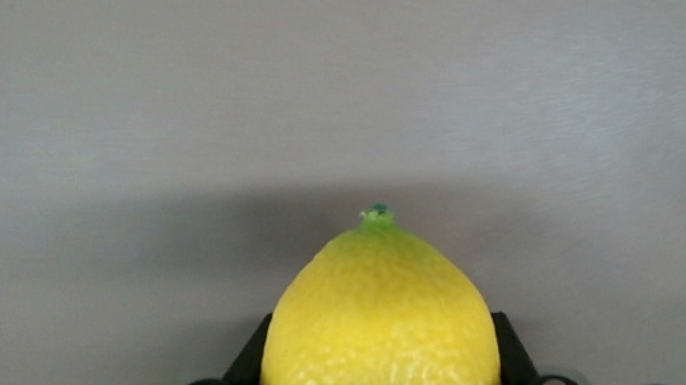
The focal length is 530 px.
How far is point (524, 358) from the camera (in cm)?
12.8
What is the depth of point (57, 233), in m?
0.198
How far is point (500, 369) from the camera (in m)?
0.124
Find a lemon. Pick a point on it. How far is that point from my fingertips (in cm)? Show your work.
Where the fingertips would meet: at (387, 332), depth ≈ 16.4 cm
Lemon: at (381, 363), depth ≈ 10.6 cm
Forward = object depth - fingertip depth = 10.6 - 16.4 = -5.8 cm
Right of the fingertips ≈ 0.3 cm
Down from the fingertips ≈ -1.5 cm
Distance = sqrt(forward^2 + right^2 + down^2) = sqrt((-5.8)^2 + 0.3^2 + (-1.5)^2) = 6.0 cm
